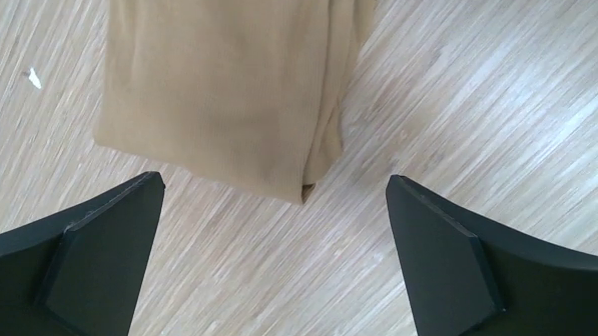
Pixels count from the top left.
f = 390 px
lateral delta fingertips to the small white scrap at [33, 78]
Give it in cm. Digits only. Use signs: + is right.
-21.9
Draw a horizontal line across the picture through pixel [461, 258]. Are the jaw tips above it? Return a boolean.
True
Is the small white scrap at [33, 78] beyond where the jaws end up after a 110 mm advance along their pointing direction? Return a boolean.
True
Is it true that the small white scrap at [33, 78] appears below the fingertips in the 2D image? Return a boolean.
False
